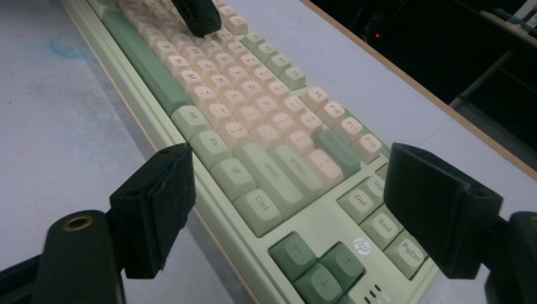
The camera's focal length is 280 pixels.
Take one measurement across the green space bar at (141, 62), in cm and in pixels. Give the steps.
Real span ≈ 1.7 cm
Opposite edges: (134, 68), (154, 54)
Span in pixels = sqrt((154 - 134)^2 + (68 - 54)^2) = 24 px
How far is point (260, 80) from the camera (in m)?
0.217
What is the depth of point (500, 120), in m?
1.336
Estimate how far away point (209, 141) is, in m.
0.160
